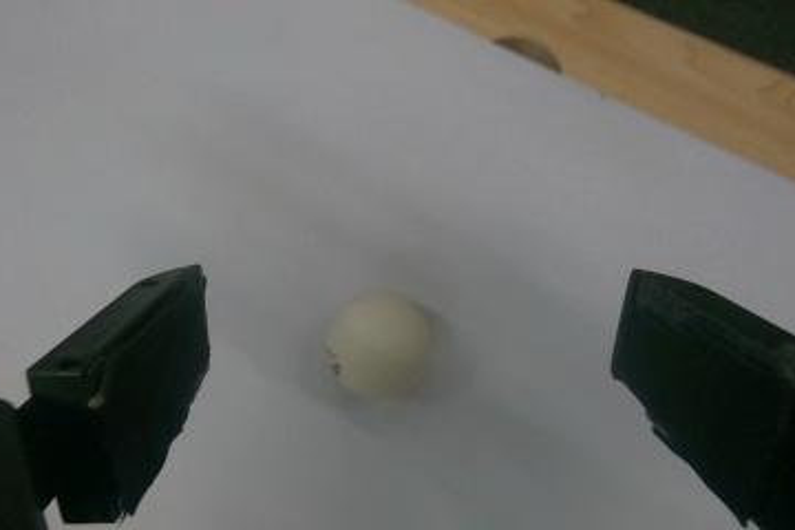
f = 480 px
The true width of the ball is 1.5 in.
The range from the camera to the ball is 6.8 in.
